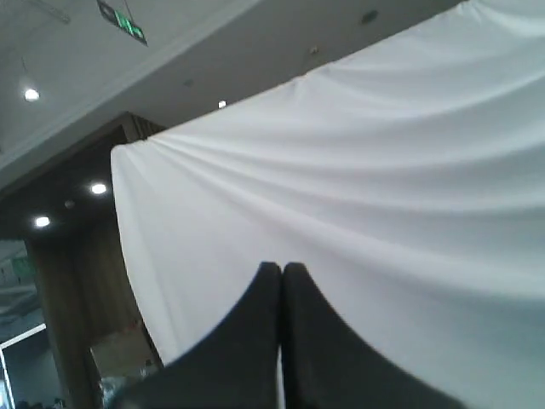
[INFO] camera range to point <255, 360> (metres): 0.069
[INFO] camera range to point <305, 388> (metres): 0.062
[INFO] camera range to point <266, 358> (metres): 0.071
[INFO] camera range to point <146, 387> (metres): 0.059
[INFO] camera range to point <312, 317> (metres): 0.086
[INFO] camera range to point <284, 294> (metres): 0.100
